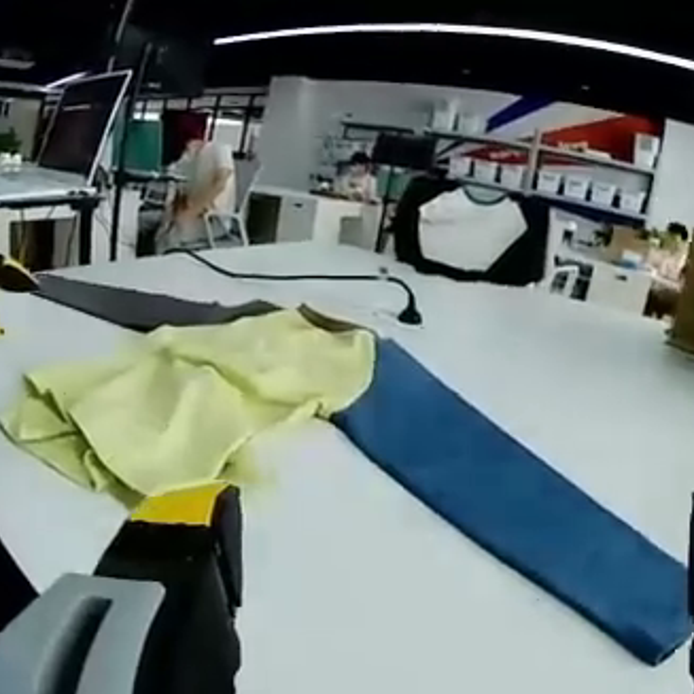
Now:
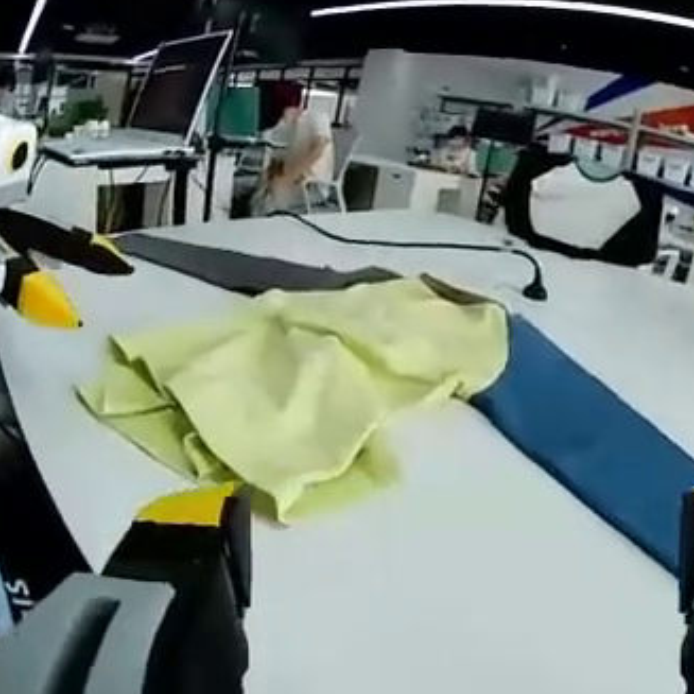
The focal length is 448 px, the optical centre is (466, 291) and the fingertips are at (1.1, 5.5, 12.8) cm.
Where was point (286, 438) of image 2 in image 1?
[165, 455]
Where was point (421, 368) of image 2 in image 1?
[286, 392]
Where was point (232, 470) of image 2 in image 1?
[123, 482]
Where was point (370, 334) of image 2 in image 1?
[248, 364]
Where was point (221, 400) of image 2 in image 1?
[115, 424]
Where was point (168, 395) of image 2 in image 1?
[71, 422]
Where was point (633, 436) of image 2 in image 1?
[490, 447]
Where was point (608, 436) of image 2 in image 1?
[464, 448]
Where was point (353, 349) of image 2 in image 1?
[229, 377]
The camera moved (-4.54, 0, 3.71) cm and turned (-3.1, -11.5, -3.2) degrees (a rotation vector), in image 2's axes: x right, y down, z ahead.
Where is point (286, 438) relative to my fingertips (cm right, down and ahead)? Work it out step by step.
Match in image 1: (165, 455)
Lens distortion: too large to triangulate
Depth ≈ 22.5 cm
Right of the camera ≈ -10.0 cm
Down from the camera ≈ 8.2 cm
Offset = (right, down, depth) − fingertips = (-10.0, 8.2, 22.5) − (1.1, 5.5, 12.8) = (-11.1, 2.7, 9.7) cm
Between the fingers? no
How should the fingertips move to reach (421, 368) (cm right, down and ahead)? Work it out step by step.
Match in image 1: (286, 392)
Lens distortion: too large to triangulate
Depth ≈ 34.1 cm
Right of the camera = (x − centre x) × depth ÷ focal length = (421 − 466) × 34.1 ÷ 448 = -3.4 cm
Down from the camera = (y − centre y) × depth ÷ focal length = (368 − 291) × 34.1 ÷ 448 = 5.9 cm
Offset = (right, down, depth) − fingertips = (-3.4, 5.9, 34.1) − (1.1, 5.5, 12.8) = (-4.5, 0.4, 21.3) cm
Between the fingers? no
